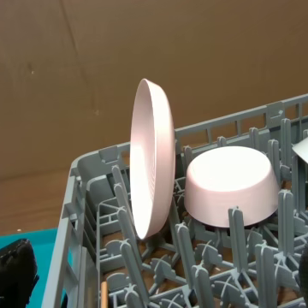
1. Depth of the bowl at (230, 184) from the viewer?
0.293 m from the camera.
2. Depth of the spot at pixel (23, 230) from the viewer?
0.467 m from the camera.
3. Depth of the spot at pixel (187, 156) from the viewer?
0.411 m from the camera.
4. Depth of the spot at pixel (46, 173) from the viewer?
0.655 m from the camera.
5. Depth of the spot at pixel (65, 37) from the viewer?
0.536 m from the camera.
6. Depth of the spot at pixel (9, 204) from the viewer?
0.561 m from the camera.
